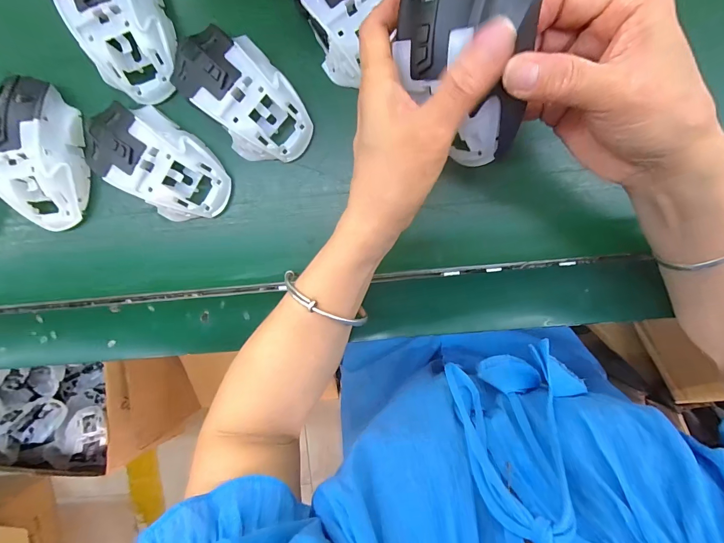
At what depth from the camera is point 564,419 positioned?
0.21 m

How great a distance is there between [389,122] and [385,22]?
0.220 feet

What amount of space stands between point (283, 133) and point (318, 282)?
135mm

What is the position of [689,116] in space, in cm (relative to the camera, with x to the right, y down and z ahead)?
(15.4, -7.3, 16.5)

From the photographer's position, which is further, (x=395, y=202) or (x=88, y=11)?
(x=88, y=11)

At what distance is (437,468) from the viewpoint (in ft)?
0.66

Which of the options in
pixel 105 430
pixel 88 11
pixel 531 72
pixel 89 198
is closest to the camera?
pixel 531 72

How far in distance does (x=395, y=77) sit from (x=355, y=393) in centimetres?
34.8

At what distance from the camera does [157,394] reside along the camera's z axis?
747 millimetres

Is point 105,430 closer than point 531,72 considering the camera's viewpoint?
No

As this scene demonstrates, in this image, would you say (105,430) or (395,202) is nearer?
(395,202)

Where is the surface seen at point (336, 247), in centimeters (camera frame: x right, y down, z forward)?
(-1.6, -1.5, 22.1)

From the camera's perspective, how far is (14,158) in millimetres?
260

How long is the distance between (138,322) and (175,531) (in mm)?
171

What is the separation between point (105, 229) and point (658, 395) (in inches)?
23.96

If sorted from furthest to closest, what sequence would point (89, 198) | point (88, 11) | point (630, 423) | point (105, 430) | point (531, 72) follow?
point (105, 430) → point (89, 198) → point (88, 11) → point (630, 423) → point (531, 72)

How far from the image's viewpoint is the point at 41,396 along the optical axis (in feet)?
2.16

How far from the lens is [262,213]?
0.964ft

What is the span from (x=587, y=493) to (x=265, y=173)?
0.963ft

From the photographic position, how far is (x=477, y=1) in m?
0.16

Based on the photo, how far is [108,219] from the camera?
0.30 meters

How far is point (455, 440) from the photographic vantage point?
0.718 ft

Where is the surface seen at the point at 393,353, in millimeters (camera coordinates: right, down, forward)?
(37, 97, 415)
